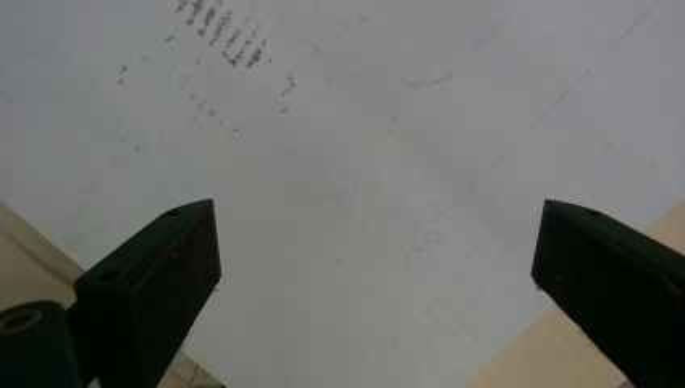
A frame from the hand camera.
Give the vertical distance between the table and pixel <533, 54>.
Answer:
Roughly 0.000 m.
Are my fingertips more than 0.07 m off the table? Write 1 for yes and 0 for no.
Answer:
1.
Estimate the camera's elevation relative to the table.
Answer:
Roughly 0.276 m.
